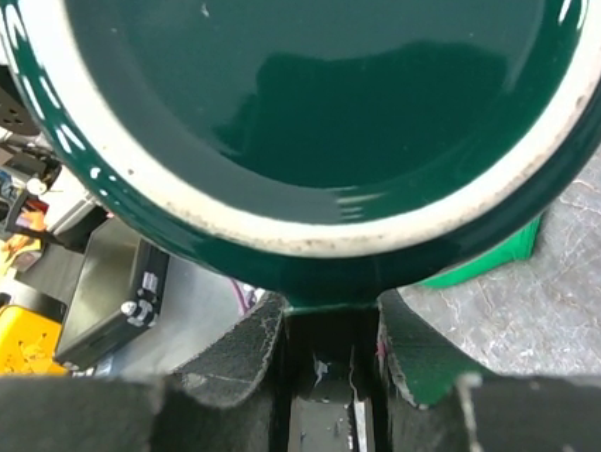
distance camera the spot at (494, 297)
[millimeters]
Somewhere near 490 millimeters.
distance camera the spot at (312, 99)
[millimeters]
Somewhere near 113 millimeters.
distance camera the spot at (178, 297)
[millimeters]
Somewhere near 892 millimeters.
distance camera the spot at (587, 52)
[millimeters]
Somewhere near 95 millimeters.
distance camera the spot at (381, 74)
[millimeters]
Somewhere near 111 millimeters.
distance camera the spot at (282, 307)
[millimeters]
Somewhere near 110 millimeters.
